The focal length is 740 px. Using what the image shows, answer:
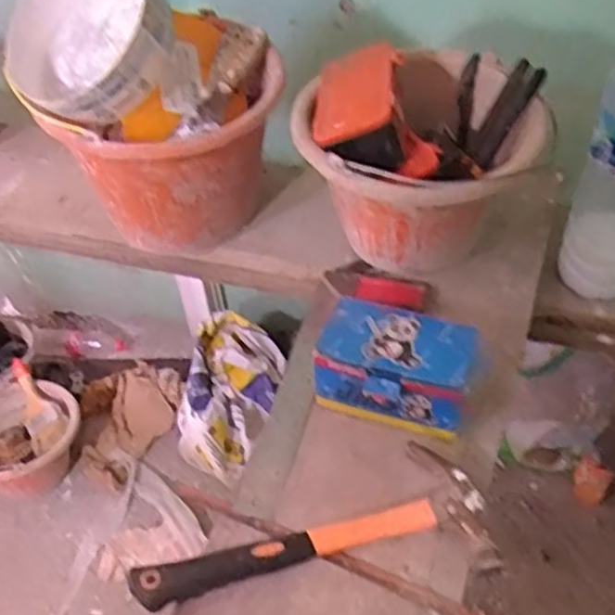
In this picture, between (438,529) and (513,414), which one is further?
(513,414)

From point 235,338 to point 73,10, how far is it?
80.8 cm

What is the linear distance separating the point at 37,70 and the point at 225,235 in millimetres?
283

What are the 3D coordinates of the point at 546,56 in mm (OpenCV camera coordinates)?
(355, -373, 1105)

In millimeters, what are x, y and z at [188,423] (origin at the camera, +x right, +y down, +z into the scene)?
(-246, 240, 1519)

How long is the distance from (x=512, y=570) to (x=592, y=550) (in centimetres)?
17.0

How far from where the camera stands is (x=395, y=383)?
2.081ft

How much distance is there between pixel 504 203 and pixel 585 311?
0.18 metres

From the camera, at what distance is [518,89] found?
747mm

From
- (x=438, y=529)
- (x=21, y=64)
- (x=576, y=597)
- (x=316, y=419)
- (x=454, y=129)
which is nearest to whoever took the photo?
(x=438, y=529)

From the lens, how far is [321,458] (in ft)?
2.18

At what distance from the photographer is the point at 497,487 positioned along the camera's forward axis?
60.25 inches

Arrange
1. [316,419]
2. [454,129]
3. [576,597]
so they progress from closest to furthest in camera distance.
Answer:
[316,419]
[454,129]
[576,597]

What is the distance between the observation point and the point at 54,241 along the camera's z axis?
3.266ft

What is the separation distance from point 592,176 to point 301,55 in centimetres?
59.3

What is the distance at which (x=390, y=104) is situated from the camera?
0.70 m

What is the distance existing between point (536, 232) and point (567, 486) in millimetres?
833

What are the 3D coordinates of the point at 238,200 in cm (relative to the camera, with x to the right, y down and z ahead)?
(-8.3, -12.9, 89.3)

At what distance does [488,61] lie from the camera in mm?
800

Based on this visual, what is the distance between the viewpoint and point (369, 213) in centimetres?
74.8

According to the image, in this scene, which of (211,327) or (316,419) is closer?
(316,419)

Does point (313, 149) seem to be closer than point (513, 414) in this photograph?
Yes

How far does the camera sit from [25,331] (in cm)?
170.6
